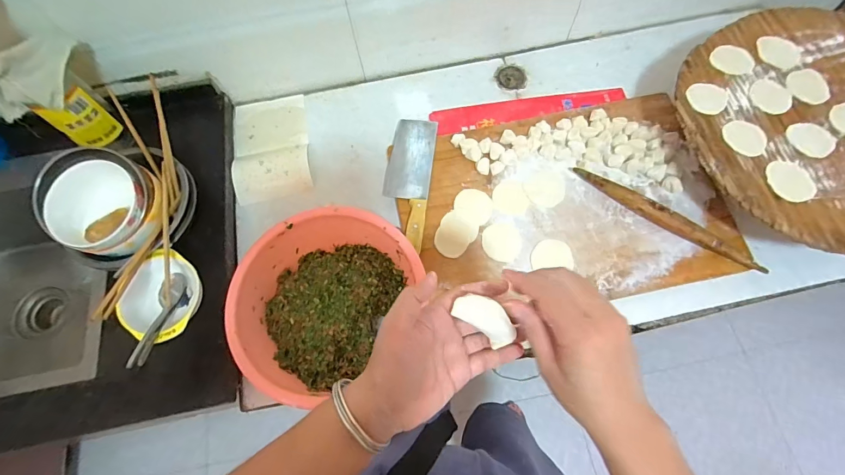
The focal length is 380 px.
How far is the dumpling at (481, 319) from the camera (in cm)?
31.8
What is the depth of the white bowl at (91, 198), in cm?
56.8
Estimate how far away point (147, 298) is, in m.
0.54
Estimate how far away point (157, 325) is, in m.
0.54
